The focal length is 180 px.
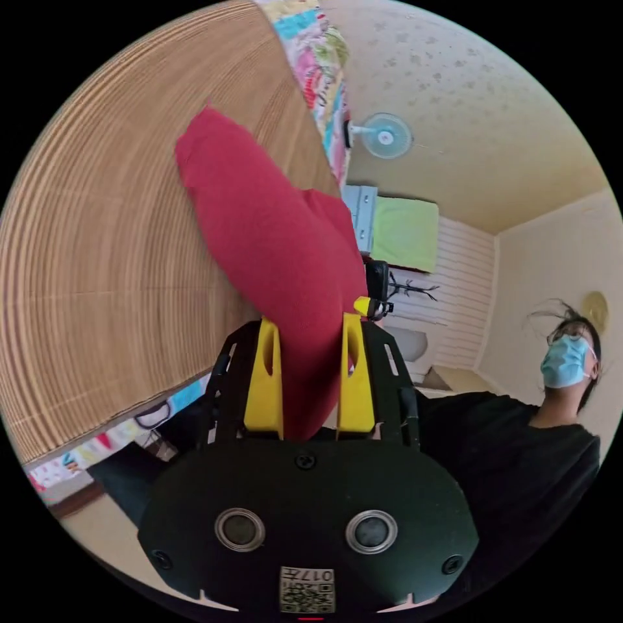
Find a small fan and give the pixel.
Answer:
(385, 136)

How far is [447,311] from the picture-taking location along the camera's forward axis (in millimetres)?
2516

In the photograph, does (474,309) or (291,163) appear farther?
(474,309)

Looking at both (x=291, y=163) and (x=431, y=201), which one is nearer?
(x=291, y=163)

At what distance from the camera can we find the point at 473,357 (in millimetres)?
2548

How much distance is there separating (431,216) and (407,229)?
44.2 centimetres

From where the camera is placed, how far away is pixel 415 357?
8.565 ft

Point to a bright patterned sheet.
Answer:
(321, 71)

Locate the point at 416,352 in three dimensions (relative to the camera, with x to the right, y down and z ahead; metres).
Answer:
(1.593, 0.543, 2.593)

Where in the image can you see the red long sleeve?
[272,240]

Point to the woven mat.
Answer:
(97, 260)

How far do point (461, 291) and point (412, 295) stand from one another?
0.930 m

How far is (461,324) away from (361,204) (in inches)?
97.92

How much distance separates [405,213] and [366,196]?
581mm

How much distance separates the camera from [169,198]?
0.144 m

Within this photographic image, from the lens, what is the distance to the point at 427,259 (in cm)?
215.3

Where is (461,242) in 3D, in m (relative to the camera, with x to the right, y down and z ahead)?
(2.434, -1.249, 2.299)

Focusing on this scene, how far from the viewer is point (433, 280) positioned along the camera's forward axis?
97.87 inches

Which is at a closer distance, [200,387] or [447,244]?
[200,387]

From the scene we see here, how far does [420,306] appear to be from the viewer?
2568 mm

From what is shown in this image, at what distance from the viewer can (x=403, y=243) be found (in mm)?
2178
